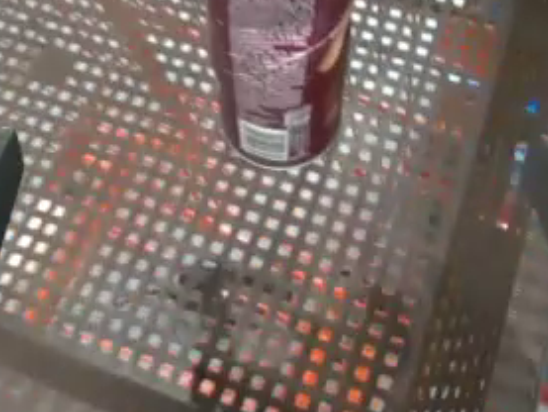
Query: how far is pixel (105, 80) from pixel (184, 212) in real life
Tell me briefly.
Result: About 9.8 cm, straight-line.
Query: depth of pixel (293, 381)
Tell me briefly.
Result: Maybe 33.0 cm.
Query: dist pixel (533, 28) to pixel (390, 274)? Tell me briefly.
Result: They're about 15.4 cm apart.
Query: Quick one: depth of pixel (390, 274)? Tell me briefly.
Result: 34.8 cm or so.
